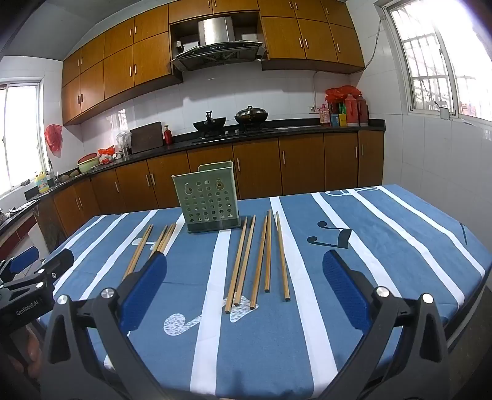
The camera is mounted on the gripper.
Can you estimate how wide the pale green perforated utensil holder actually is in mm? Just the number.
Answer:
130
How long would a straight line from the long pale wooden chopstick at pixel (279,228) to the bamboo chopstick at pixel (243,232) be in mm? Just the number.
Answer:
79
